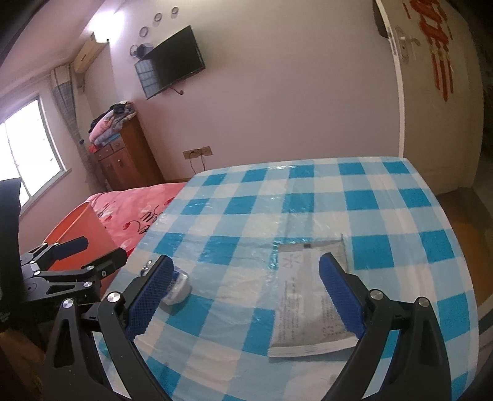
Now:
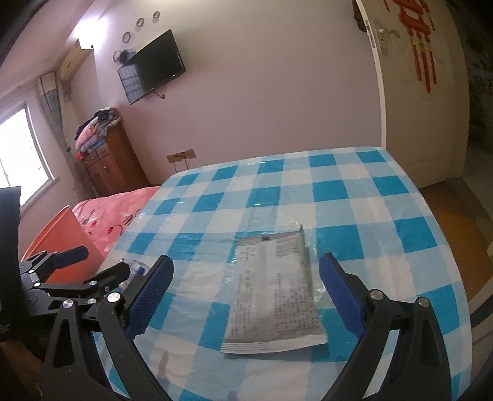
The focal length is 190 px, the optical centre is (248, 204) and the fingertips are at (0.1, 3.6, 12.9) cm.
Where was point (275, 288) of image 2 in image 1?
[322, 295]
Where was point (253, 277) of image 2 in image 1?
[299, 284]
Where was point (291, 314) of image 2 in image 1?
[337, 318]
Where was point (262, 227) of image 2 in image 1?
[299, 233]
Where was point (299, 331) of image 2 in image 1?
[344, 333]
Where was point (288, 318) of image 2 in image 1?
[334, 322]
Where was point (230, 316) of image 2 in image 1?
[277, 322]
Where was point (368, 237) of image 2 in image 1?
[398, 247]
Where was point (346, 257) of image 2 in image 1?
[378, 265]
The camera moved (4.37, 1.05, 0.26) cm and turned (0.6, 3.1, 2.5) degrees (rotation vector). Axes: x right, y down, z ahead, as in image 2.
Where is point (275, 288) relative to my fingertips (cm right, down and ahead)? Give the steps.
Same point in image 1: (322, 295)
Lens distortion: too large to triangulate
Depth: about 16.7 cm
Right of the camera: about 2.6 cm
Down from the camera: about 7.9 cm
Offset = (right, down, depth) - fingertips = (2.6, 7.9, 16.7) - (0.1, 3.6, 12.9) = (2.5, 4.3, 3.8) cm
Would the fingertips close on that exact spot? no
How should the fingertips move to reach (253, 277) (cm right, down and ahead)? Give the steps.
Same point in image 1: (299, 284)
Lens distortion: too large to triangulate
Depth: about 18.9 cm
Right of the camera: about 0.5 cm
Down from the camera: about 7.6 cm
Offset = (right, down, depth) - fingertips = (0.5, 7.6, 18.9) - (0.1, 3.6, 12.9) = (0.4, 4.0, 6.0) cm
Would the fingertips close on that exact spot? no
